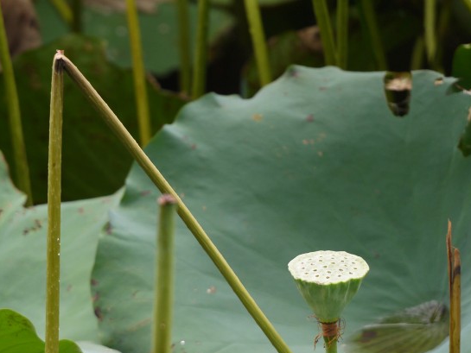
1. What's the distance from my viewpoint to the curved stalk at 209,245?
1.285 metres
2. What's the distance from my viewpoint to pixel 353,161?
1.869 metres
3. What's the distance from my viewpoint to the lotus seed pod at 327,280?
1.349 metres
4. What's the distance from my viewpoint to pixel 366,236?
1.827 metres
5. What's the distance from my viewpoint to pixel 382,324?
1.752 metres
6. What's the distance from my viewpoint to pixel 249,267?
1.806 metres
